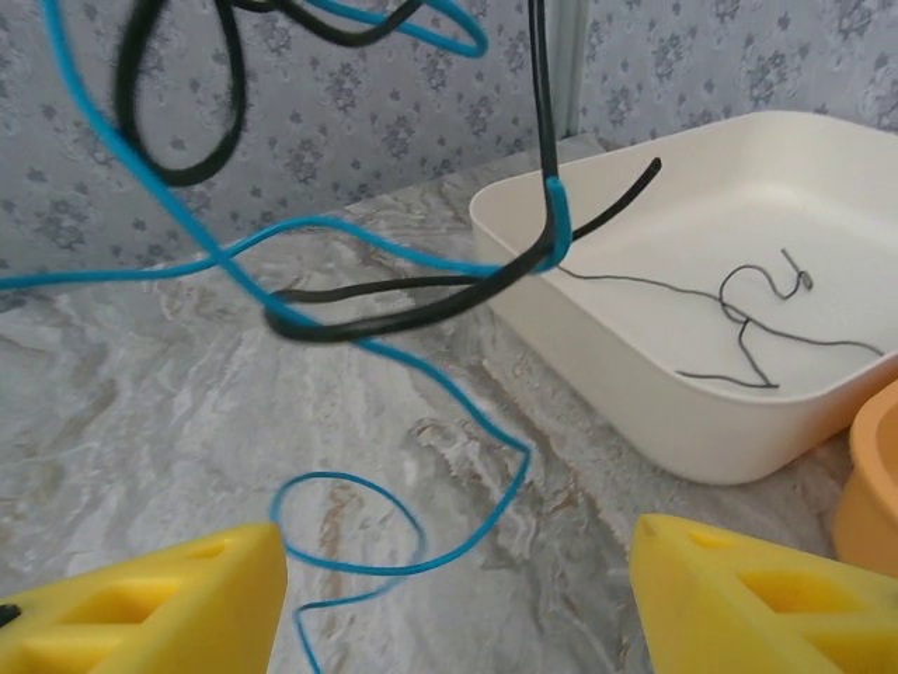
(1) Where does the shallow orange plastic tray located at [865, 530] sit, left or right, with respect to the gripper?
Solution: right
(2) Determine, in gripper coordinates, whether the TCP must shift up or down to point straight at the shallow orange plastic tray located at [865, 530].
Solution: down
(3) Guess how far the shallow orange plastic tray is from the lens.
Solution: 211 mm
